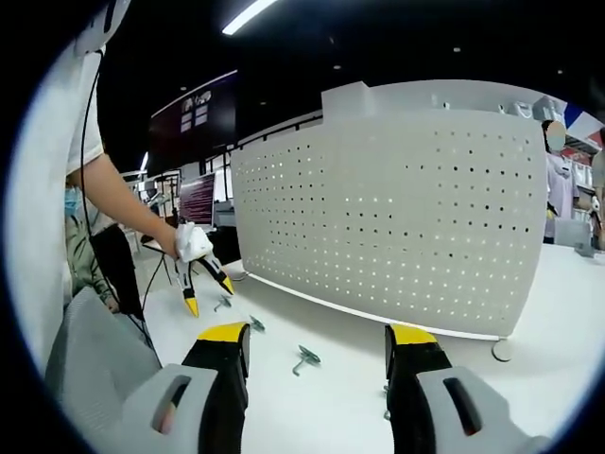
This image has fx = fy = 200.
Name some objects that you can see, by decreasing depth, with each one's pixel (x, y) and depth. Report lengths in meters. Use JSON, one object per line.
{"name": "large black screen", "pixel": [198, 124], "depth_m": 0.624}
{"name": "white pegboard", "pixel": [430, 218], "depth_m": 0.263}

